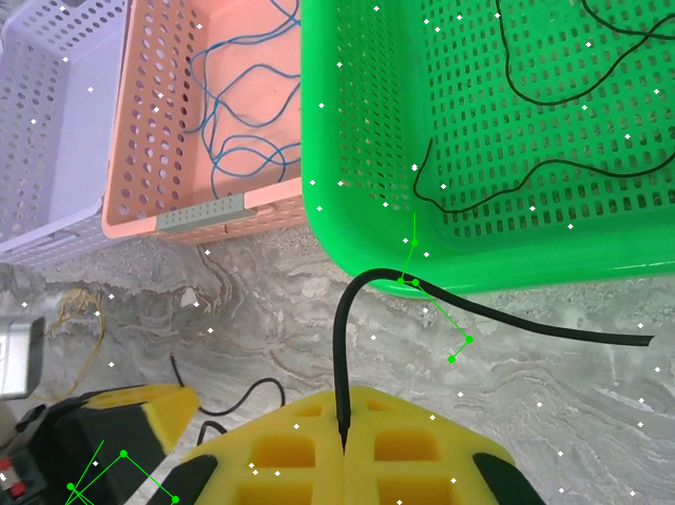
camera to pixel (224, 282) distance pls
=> about 356 mm
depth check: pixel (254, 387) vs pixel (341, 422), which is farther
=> pixel (254, 387)
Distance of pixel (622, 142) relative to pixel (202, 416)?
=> about 349 mm
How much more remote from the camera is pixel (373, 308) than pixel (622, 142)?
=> about 56 mm
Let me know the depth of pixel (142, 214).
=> about 347 mm
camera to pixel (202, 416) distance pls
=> about 334 mm
